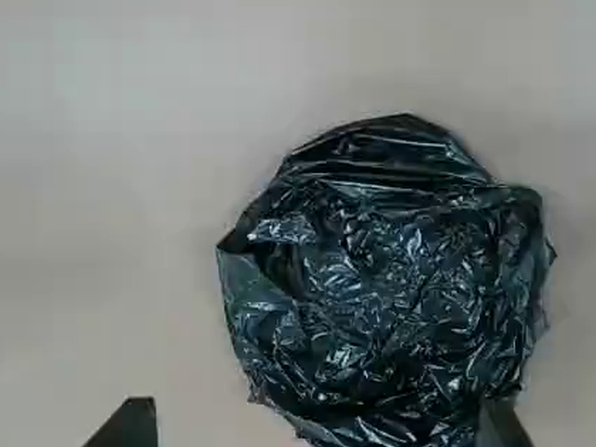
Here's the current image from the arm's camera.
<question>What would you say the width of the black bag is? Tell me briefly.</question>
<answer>Around 32.9 cm across.</answer>
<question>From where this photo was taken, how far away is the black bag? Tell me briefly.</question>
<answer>Looks like 56.8 cm.</answer>
